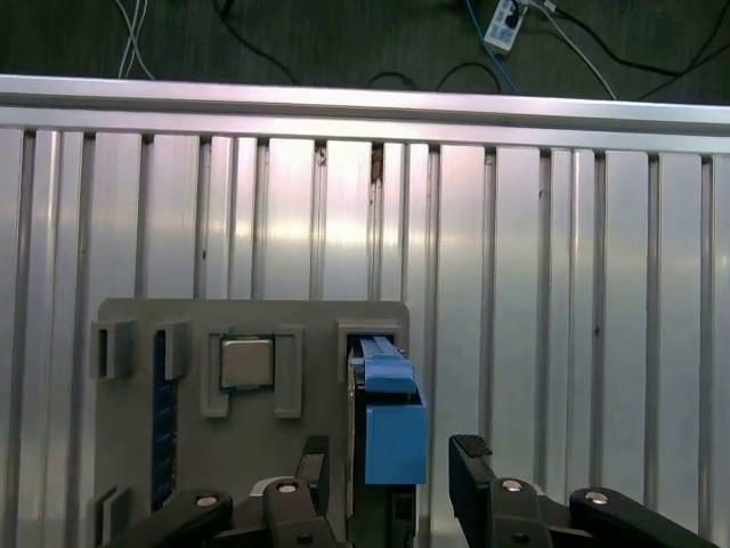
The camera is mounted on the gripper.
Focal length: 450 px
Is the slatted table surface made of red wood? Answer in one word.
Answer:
No.
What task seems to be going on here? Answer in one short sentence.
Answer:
A robot gripper seems to be handling or assembling computer parts on a mock board.
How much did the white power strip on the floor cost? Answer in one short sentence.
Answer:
I can't tell its price from the photo.
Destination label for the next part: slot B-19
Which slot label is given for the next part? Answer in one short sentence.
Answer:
The next part should go to slot B-19.
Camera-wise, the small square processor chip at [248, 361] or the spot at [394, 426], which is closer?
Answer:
spot at [394, 426]
